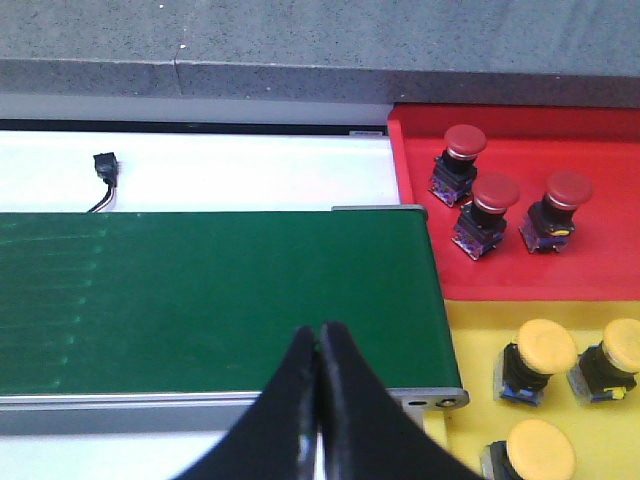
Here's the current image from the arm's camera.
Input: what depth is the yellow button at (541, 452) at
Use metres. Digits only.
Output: 0.278
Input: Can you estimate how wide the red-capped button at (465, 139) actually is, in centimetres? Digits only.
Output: 3.6
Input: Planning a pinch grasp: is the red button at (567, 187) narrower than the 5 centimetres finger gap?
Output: yes
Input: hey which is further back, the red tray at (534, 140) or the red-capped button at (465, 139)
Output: red tray
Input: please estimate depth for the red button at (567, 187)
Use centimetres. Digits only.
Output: 40.7
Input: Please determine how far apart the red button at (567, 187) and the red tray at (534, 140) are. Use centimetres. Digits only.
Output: 16.8
